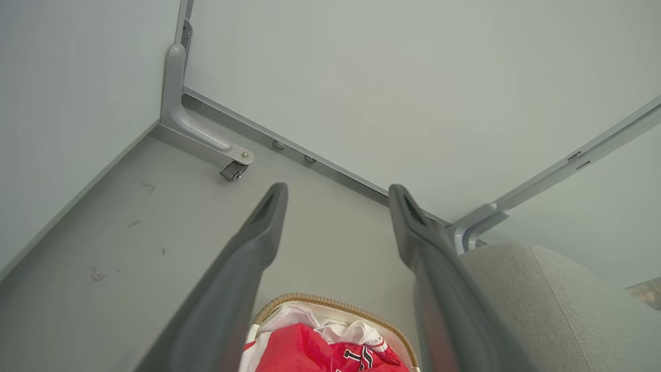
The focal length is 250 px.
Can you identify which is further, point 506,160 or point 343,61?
point 506,160

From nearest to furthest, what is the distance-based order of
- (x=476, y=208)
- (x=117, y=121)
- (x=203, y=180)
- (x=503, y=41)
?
(x=117, y=121)
(x=503, y=41)
(x=203, y=180)
(x=476, y=208)

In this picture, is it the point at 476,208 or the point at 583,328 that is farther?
the point at 476,208

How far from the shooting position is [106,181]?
466 mm

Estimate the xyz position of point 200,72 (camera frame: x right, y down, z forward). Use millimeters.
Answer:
(-301, -244, 574)

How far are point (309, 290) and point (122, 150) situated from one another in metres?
0.45

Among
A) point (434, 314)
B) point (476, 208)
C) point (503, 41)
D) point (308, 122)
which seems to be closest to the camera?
point (434, 314)

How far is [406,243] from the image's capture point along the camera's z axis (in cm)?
8.3

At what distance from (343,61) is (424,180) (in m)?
0.42

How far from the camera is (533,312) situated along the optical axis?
438 millimetres

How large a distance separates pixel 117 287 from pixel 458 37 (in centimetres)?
74.6

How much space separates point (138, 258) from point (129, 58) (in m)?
0.32

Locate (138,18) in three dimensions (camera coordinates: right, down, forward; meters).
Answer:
(-0.244, -0.201, 0.304)

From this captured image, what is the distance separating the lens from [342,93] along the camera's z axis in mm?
581

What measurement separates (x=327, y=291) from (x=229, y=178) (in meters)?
0.34

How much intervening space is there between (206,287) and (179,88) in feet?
1.73

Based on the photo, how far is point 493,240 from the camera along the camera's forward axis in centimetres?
92.0

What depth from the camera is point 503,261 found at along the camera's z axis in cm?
52.9

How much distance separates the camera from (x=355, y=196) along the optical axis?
0.82 metres

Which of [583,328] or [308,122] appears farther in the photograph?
[308,122]

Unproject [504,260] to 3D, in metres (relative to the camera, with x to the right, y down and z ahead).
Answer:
(0.372, 0.178, 0.528)

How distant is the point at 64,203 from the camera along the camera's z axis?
0.34 m

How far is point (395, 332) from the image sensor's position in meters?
0.43
